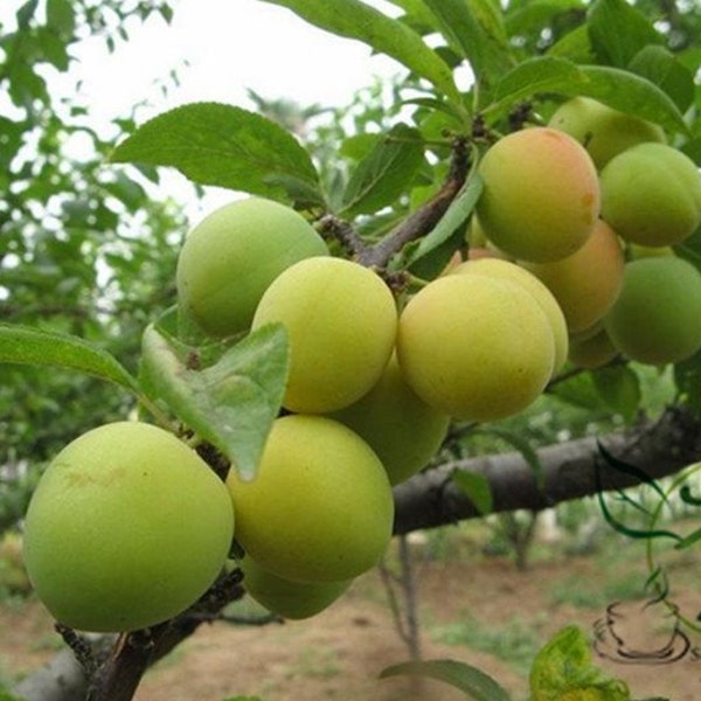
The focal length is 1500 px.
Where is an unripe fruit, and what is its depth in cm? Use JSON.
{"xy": [125, 529], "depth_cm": 29.8}
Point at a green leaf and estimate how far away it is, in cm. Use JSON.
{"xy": [223, 150], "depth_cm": 39.4}
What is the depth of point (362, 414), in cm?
34.5
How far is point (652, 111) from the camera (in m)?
0.413
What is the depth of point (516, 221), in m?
0.378
